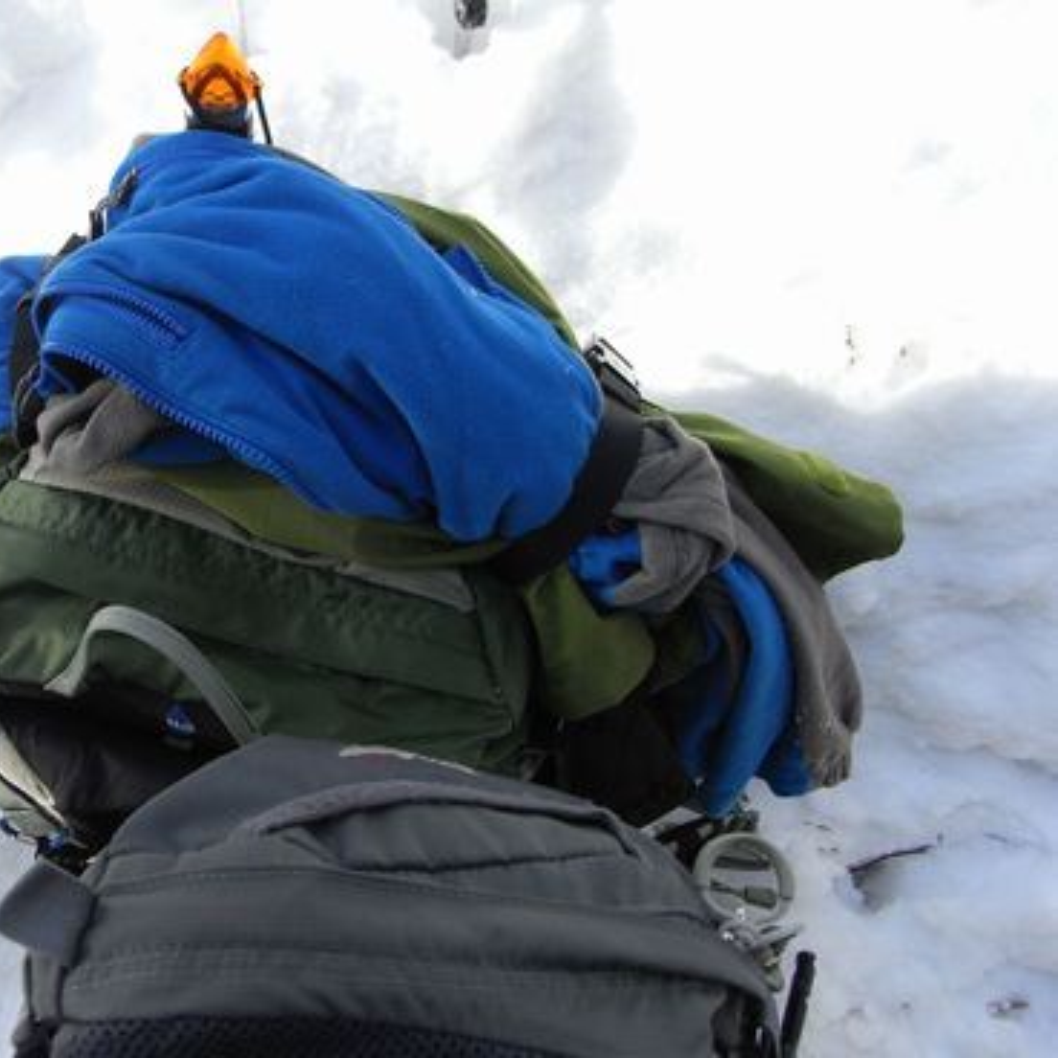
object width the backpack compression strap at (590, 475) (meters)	0.025
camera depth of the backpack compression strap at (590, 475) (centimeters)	91.3
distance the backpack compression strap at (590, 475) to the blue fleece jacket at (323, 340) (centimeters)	16.9
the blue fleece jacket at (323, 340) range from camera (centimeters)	84.7
